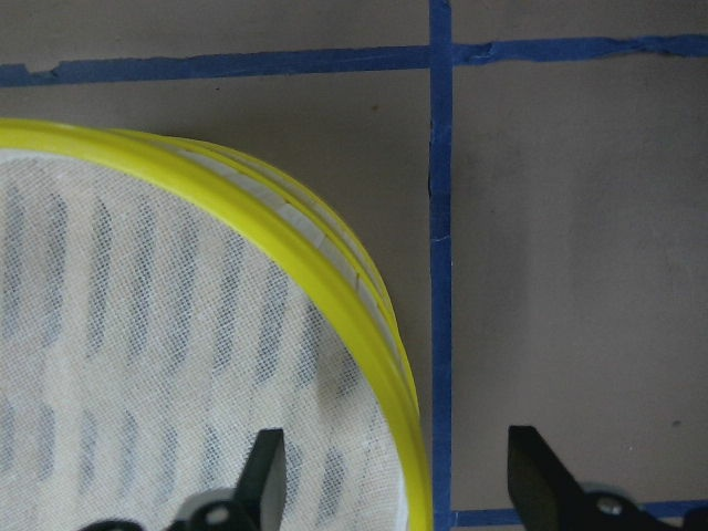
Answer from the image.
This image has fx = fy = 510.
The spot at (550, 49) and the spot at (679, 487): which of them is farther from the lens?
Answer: The spot at (679, 487).
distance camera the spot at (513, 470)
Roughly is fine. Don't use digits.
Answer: Fifteen centimetres.
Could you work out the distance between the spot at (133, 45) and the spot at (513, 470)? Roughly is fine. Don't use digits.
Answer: Twenty-three centimetres.
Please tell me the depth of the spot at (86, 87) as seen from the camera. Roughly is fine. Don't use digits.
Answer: Twenty-three centimetres.
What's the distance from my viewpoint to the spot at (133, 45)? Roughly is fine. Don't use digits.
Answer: Twenty-three centimetres.
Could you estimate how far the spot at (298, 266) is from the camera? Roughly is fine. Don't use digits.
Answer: Thirteen centimetres.
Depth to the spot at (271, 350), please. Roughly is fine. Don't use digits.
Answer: Seventeen centimetres.
